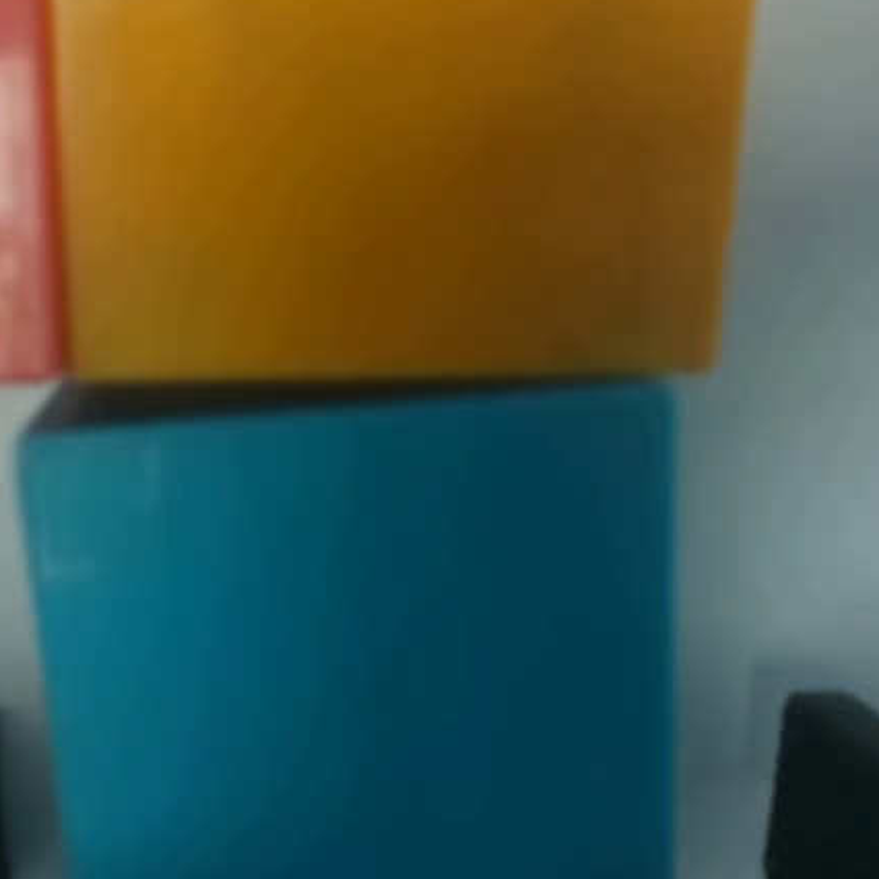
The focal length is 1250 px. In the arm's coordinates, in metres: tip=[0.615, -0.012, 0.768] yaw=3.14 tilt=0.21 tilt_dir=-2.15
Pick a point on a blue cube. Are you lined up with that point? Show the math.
Blue cube: at (357, 657)
Going straight down, the gripper lands at: (356, 764)
Error right in the picture ≈ -0.004 m
Error up in the picture ≈ 0.021 m
Picture right, in the arm's axes = (cos(yaw), sin(yaw)) = (cos(3.14), sin(3.14)) = (-1.000, 0.002)
Picture up, in the arm's axes = (-sin(yaw), cos(yaw)) = (-0.002, -1.000)
Move = error right · picture right + error up · picture up = -0.004 · (-1.000, 0.002) + 0.021 · (-0.002, -1.000) = (0.004, -0.021) m
Goal = tip + move = (0.615, -0.012) + (0.004, -0.021) = (0.619, -0.033) m
Distance to move = √(0.004² + (-0.021)²) = 0.021 m
Lined up (within 0.02 m)? 0.021 ≥ 0.02, so no
